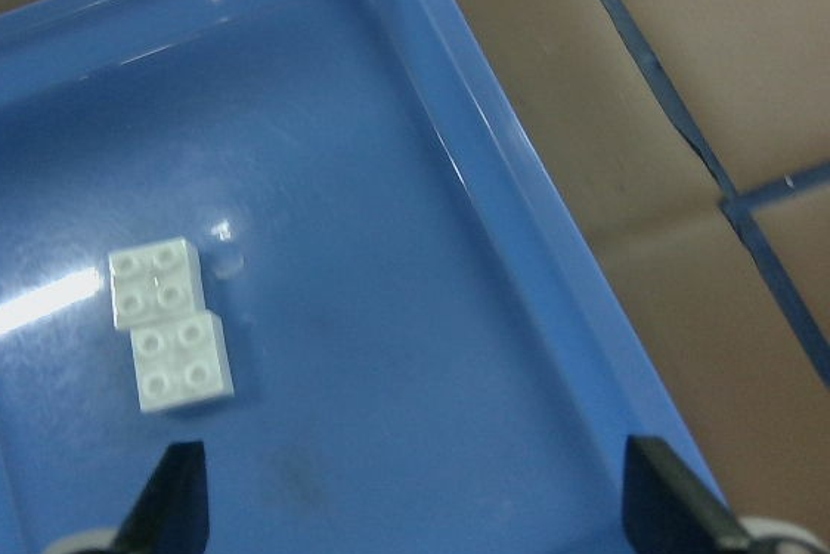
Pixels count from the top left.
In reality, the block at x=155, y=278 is 34 millimeters wide.
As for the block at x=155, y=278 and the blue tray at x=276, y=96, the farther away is the blue tray.
